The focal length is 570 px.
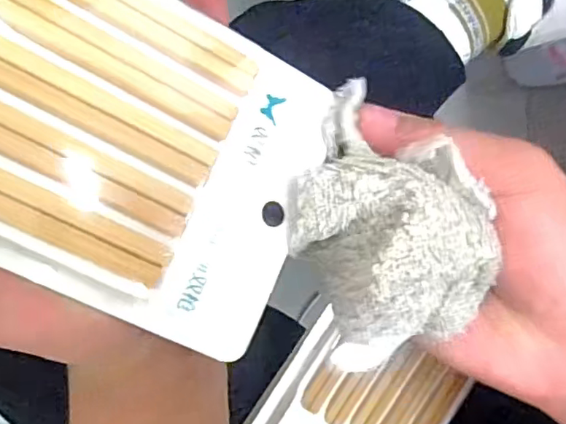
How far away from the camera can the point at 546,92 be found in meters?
0.942

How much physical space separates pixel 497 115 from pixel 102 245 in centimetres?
92.8

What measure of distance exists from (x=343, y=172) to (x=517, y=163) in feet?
0.198

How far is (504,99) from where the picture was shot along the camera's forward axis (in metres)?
0.967

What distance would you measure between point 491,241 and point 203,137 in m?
0.099

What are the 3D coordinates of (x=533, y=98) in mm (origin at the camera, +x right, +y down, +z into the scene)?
(410, -186, 953)

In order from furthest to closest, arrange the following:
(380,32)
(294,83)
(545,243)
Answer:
(380,32), (294,83), (545,243)

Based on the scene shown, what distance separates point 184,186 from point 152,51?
46 millimetres

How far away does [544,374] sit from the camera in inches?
8.29

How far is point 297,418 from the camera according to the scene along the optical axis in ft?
1.150

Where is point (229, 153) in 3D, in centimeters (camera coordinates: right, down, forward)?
(-1.9, -2.1, 20.4)

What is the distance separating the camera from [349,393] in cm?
35.6

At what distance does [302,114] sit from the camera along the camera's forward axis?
0.218 metres

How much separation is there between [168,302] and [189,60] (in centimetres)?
8.1

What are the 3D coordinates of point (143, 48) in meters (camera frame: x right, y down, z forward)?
(-0.045, -0.053, 0.182)

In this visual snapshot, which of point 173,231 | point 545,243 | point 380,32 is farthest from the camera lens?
point 380,32

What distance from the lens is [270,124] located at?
213mm

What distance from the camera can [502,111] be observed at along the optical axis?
97.6cm

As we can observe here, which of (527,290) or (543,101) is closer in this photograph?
(527,290)

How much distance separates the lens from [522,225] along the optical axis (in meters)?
0.196

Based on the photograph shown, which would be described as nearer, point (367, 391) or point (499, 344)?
point (499, 344)

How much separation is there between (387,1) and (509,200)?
0.265 m

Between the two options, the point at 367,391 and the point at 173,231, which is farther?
the point at 367,391
